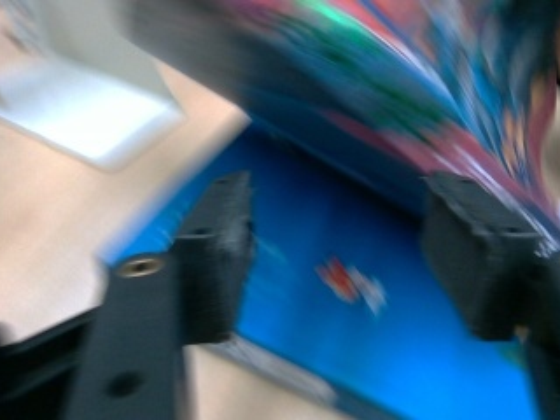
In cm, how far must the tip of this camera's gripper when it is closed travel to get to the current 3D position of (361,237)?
10.0

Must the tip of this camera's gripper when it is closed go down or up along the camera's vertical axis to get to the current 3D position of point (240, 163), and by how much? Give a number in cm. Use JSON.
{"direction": "up", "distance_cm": 3.0}

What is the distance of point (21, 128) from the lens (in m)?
0.28

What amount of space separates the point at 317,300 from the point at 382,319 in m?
0.03

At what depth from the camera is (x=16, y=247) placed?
0.22 meters

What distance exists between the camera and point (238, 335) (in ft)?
0.55

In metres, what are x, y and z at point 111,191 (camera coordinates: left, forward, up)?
(0.107, 0.253, 0.012)

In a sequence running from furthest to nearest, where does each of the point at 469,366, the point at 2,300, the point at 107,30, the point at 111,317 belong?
1. the point at 107,30
2. the point at 2,300
3. the point at 469,366
4. the point at 111,317

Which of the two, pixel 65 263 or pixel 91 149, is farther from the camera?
pixel 91 149

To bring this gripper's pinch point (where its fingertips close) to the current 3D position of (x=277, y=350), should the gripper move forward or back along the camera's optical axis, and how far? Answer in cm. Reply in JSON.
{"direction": "forward", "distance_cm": 5.2}

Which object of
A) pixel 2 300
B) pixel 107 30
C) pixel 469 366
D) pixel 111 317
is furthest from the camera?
pixel 107 30

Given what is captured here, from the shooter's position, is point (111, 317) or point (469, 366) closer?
point (111, 317)

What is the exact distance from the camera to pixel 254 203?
0.21m

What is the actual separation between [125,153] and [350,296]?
18.8 centimetres

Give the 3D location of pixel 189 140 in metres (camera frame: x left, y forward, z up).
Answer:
(0.067, 0.294, 0.052)

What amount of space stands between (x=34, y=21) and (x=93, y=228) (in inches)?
8.00

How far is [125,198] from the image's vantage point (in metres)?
0.25

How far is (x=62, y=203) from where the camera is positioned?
0.24m

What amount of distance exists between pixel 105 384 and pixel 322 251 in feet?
0.51

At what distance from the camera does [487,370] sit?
0.533ft

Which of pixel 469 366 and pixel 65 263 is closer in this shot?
pixel 469 366

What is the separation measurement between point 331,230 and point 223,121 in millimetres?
153

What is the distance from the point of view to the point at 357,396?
154mm

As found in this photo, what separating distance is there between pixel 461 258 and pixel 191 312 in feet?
0.20

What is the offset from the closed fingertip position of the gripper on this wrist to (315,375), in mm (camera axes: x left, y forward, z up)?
(5, 48, -67)

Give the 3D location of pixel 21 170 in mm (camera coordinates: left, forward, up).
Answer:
(164, 257, 25)

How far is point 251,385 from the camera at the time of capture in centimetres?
18.0
